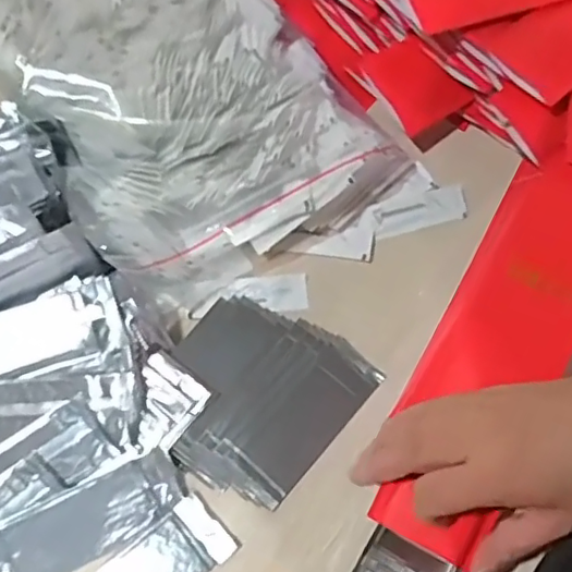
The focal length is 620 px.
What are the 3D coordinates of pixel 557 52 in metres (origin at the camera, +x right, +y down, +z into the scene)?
(0.227, -0.191, 0.518)

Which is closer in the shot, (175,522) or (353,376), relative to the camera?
(175,522)

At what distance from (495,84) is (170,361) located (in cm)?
34.5

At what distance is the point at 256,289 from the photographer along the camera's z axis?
18.72 inches

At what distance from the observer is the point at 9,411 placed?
0.395 meters

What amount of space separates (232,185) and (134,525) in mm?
242

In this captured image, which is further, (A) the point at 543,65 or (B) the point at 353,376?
(A) the point at 543,65

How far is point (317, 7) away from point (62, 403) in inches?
15.84

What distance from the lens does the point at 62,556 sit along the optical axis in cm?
38.6

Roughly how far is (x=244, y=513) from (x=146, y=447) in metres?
0.077

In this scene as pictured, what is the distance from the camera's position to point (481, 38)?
20.20 inches

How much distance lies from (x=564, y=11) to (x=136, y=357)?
451 mm

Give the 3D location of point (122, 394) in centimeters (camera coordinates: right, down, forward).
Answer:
(-10.5, 7.3, 40.7)

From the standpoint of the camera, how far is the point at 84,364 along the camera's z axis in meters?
0.401

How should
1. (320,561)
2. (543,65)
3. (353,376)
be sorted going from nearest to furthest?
(320,561), (353,376), (543,65)

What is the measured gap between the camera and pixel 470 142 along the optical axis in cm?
54.5

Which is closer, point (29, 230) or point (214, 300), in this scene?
point (29, 230)

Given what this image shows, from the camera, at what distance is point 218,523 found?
1.299 ft

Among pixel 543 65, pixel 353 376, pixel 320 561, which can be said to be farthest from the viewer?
pixel 543 65

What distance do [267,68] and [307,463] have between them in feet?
0.984

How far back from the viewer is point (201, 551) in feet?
1.274

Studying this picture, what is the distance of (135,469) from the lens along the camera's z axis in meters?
0.402

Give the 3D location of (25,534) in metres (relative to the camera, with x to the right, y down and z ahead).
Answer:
(-0.160, 0.156, 0.387)
